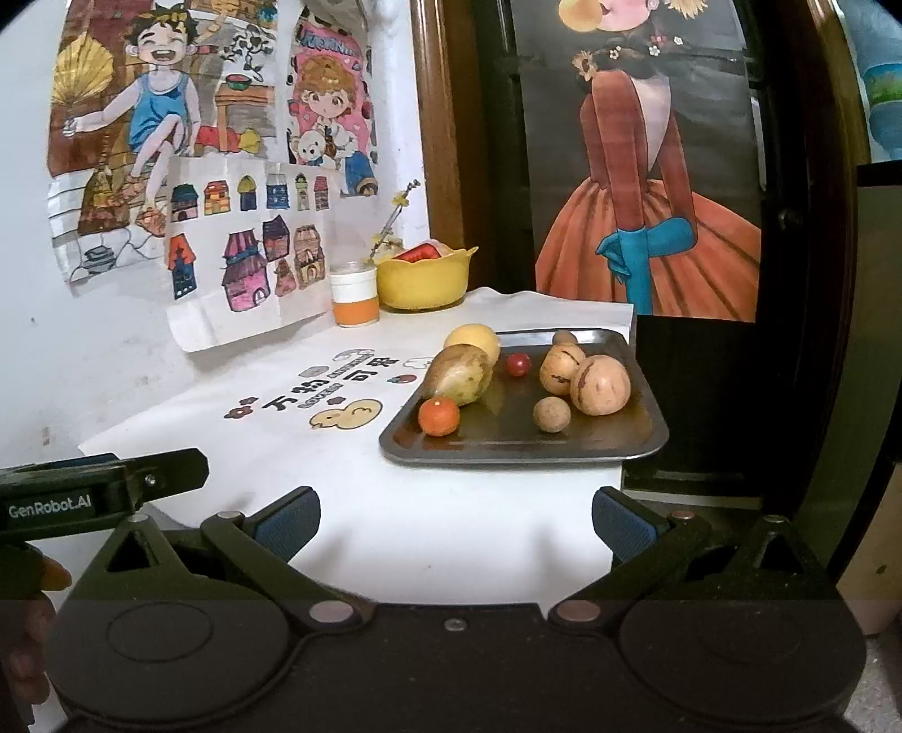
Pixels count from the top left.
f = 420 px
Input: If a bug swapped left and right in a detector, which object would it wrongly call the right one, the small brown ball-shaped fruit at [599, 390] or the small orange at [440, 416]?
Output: the small orange
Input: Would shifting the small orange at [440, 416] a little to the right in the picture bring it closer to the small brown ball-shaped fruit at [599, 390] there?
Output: yes
